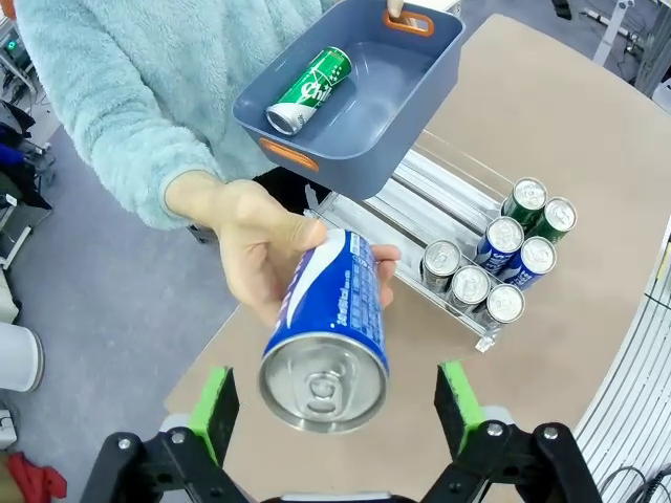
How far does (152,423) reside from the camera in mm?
1468

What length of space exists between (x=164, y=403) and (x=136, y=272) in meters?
0.673

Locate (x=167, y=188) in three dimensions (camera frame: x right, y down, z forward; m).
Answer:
(-0.155, -0.060, 0.317)

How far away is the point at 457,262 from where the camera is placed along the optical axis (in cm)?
49.0

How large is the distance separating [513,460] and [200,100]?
558 millimetres

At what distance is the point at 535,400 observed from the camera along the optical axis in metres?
0.519

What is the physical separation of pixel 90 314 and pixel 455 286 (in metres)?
1.926

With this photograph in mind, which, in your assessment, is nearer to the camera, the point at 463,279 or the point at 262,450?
the point at 463,279

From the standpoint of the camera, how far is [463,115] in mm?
697

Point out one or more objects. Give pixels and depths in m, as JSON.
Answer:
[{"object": "blue beverage can", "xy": [329, 313], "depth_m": 0.158}]

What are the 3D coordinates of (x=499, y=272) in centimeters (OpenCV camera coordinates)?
(25.6, 3.0, 55.6)

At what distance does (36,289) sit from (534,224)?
100.15 inches

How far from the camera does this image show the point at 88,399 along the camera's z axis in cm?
153.9

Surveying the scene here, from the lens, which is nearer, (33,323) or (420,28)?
(420,28)

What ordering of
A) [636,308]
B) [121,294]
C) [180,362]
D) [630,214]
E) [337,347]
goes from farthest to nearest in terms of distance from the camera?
[121,294]
[180,362]
[630,214]
[636,308]
[337,347]

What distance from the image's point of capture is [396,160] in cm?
42.8

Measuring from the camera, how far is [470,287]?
0.475 metres

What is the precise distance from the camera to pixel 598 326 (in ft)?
1.750
